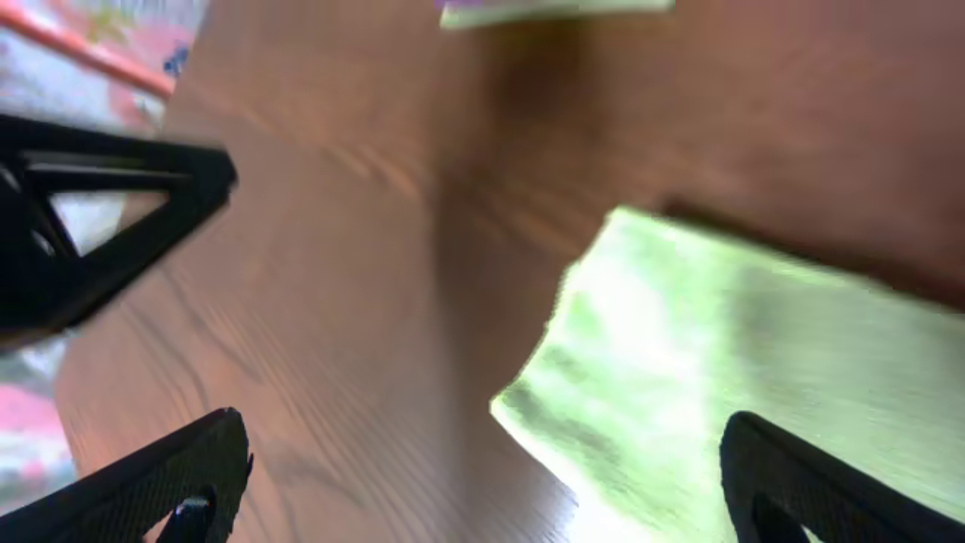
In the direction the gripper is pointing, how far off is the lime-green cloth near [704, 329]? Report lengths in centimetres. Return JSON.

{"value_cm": 9.7}

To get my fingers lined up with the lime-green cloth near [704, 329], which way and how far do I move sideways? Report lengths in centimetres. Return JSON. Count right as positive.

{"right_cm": 9.1}

